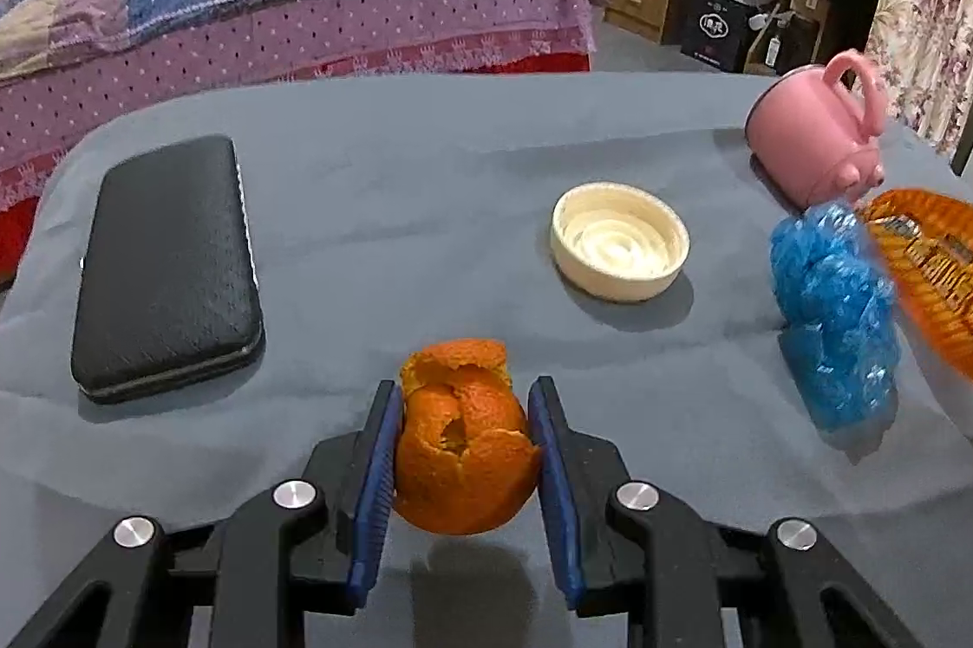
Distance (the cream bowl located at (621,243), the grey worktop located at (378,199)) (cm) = 11.5
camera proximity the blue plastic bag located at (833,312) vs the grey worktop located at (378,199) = blue plastic bag
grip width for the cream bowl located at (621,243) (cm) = 6.2
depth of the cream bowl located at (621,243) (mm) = 229
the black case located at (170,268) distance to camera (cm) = 19.6
